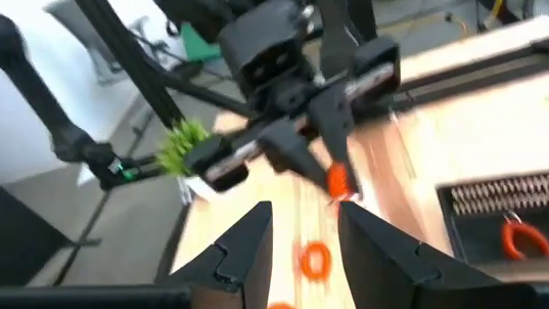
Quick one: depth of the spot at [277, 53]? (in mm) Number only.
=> 233
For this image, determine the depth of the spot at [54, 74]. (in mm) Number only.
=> 2895
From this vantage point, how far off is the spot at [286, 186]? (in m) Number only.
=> 0.604
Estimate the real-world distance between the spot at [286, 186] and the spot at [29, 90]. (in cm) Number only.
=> 57.8
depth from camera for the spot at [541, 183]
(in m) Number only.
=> 0.386
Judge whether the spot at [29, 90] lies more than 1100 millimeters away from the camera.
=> nope
